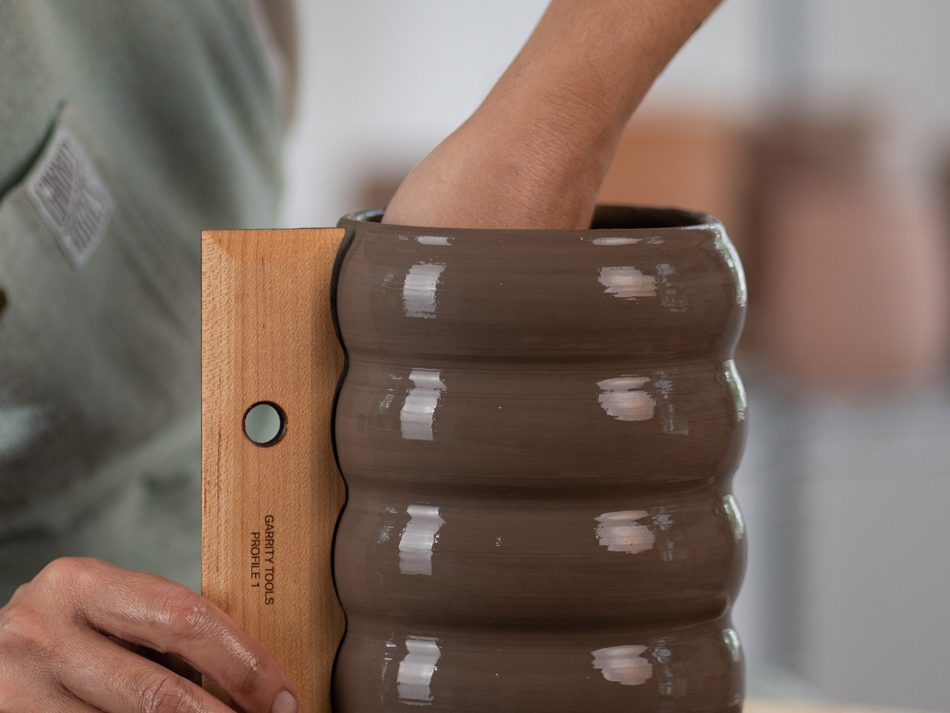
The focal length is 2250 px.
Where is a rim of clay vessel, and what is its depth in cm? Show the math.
Position in the image: (600, 222)
Edges: (339, 222), (718, 219)
Apparent size = √((718 - 339)² + (222 - 219)²) = 379 px
Physical size ≈ 13.2 cm
Distance = focal length · physical size / apparent size = 2250 · 13.2 / 379 = 78.4 cm
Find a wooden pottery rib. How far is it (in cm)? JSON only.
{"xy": [271, 531], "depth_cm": 72.7}
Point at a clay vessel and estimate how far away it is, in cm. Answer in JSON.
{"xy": [541, 557], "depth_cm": 68.6}
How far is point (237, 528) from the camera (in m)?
0.72
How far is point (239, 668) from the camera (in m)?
0.70
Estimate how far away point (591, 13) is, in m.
0.74
